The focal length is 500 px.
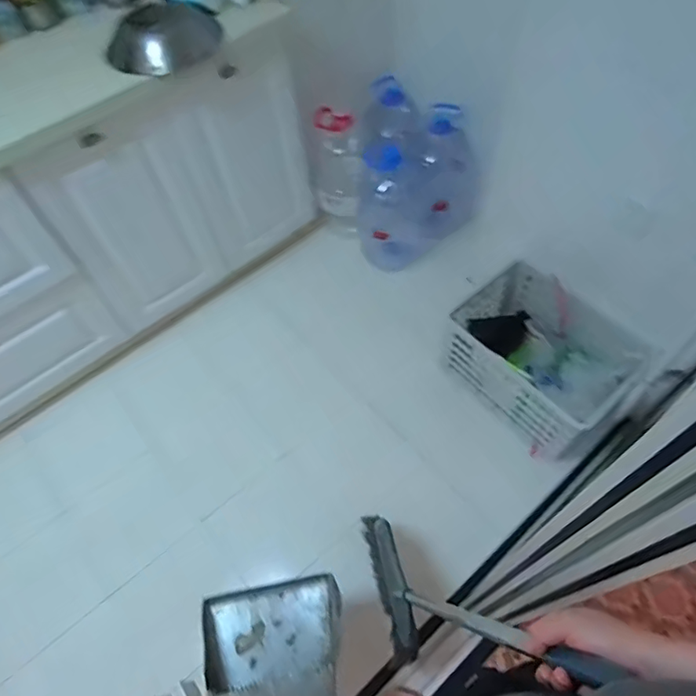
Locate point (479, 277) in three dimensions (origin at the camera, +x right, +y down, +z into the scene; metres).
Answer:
(0.471, -0.252, 1.790)

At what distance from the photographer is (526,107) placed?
1.530 meters

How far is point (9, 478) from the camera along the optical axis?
1.752 m

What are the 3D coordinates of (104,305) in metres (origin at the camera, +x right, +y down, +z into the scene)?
(-0.732, -0.128, 1.518)

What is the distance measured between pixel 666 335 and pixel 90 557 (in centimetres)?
186.2

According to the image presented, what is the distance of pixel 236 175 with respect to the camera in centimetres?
156.0

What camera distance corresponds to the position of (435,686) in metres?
1.132

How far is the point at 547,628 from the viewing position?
1.442 ft

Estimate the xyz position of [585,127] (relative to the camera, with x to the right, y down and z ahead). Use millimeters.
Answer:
(647, -600, 1365)

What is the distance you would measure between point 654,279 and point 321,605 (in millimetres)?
1248

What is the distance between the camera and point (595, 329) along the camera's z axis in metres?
1.422

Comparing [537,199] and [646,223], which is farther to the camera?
[537,199]

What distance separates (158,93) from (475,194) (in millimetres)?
1069

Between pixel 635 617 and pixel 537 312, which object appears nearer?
pixel 635 617

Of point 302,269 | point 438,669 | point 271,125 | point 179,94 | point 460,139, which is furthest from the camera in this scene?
point 302,269

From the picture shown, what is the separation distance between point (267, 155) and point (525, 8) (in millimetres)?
838

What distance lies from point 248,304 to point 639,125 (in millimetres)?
1416

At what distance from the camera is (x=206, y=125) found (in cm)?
139.8

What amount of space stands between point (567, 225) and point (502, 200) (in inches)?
10.10

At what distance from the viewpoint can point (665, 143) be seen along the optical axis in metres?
1.164

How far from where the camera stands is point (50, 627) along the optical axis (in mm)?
1392

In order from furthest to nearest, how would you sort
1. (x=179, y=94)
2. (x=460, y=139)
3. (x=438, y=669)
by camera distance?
(x=460, y=139)
(x=179, y=94)
(x=438, y=669)

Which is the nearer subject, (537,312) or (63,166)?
(63,166)
